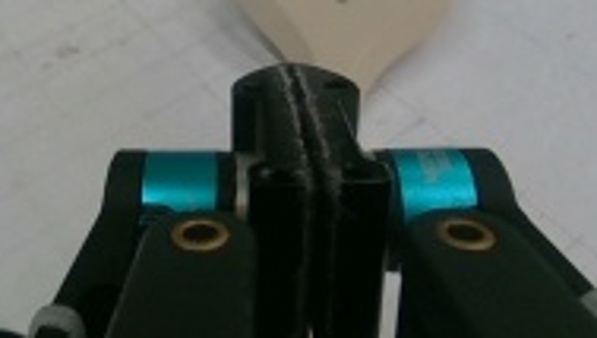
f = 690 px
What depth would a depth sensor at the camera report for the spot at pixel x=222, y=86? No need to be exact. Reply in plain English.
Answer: Roughly 24 cm from the viewpoint.
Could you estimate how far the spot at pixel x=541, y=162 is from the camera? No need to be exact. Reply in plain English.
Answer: I'd estimate 22 cm.
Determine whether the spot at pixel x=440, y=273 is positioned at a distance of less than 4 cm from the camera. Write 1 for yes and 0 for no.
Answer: 0
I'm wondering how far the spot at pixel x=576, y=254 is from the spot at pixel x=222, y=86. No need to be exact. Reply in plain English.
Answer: It comes to 12 cm.
